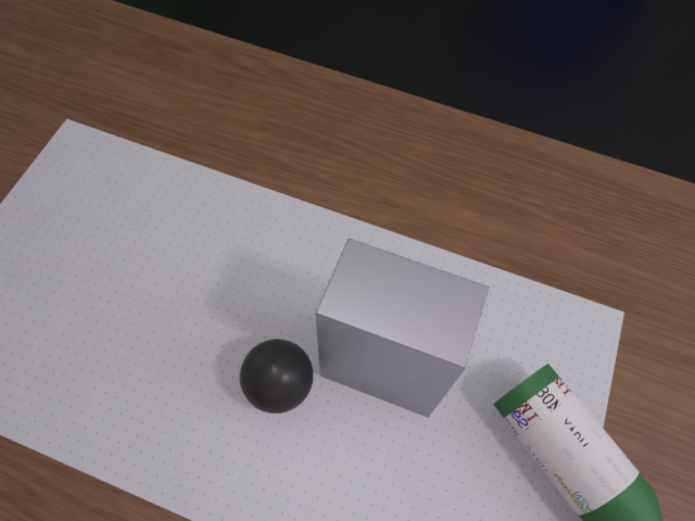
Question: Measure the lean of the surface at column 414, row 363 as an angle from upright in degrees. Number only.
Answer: 0

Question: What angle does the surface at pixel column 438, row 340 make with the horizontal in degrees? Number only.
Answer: 0

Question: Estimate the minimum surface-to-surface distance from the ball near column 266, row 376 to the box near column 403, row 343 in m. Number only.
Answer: 0.007

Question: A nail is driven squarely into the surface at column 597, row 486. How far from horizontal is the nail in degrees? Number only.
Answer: 62

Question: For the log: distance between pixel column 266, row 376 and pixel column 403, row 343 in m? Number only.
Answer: 0.149

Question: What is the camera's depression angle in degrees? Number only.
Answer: 64

